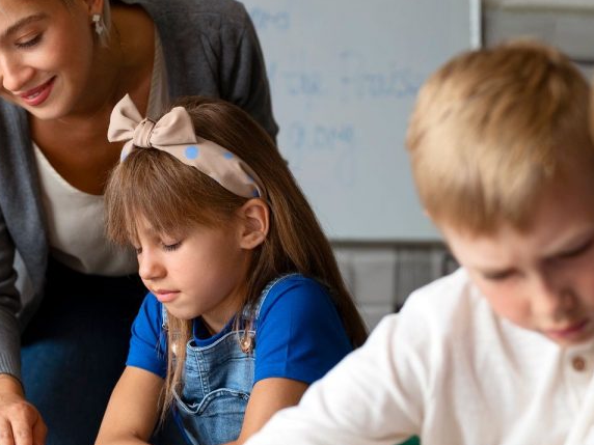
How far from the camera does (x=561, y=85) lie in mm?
942

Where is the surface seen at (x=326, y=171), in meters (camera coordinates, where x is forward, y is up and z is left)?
(3.17, 0.13, -0.07)

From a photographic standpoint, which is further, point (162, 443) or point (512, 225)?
point (162, 443)

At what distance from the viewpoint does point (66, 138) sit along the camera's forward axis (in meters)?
1.93

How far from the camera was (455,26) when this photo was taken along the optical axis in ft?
10.8

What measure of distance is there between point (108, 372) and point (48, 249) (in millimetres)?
230

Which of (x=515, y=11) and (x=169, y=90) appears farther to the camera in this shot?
(x=515, y=11)

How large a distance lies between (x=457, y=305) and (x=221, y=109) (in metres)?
0.72

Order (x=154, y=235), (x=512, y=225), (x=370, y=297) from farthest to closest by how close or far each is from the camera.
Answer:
(x=370, y=297), (x=154, y=235), (x=512, y=225)

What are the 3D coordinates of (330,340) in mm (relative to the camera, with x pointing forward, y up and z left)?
(1547, -149, -42)

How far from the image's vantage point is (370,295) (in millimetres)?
3209

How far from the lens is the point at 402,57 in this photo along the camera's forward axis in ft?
10.7

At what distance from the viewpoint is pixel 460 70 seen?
96cm

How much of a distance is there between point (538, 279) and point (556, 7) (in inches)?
104

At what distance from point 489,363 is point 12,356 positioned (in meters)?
0.99

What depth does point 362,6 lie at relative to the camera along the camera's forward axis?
10.6 feet

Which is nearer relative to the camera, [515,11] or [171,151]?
[171,151]

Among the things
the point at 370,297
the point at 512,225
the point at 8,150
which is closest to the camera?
the point at 512,225

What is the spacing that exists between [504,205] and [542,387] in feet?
0.68

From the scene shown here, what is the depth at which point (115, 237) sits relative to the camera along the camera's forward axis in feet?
5.53

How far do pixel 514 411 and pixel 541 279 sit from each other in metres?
0.18

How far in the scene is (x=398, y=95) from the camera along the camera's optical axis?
3240mm

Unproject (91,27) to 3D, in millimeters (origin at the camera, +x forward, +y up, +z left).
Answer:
(1790, 288, 302)
